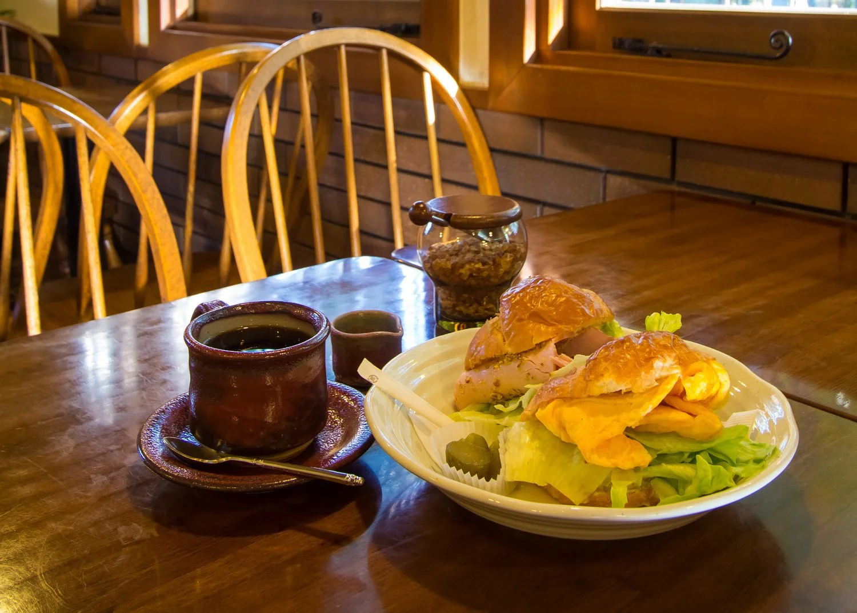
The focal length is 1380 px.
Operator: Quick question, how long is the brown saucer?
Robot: around 140 mm
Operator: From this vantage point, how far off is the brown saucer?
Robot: Around 801 mm.
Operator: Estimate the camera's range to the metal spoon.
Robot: The camera is 811 mm from the metal spoon.
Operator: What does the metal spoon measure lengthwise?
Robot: around 120 mm
